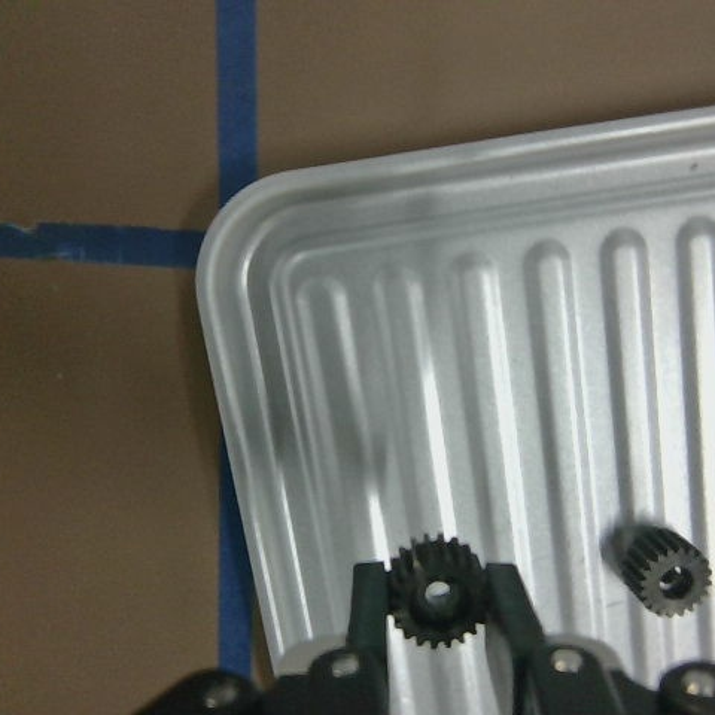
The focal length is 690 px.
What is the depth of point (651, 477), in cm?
19.7
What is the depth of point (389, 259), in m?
0.184
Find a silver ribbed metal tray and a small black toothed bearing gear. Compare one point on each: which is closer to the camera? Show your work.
Silver ribbed metal tray: at (528, 343), depth ≈ 18.9 cm
Small black toothed bearing gear: at (435, 577), depth ≈ 14.7 cm
Comparison: 14.7 < 18.9
Closer to the camera: small black toothed bearing gear
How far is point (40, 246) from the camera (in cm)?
18.3
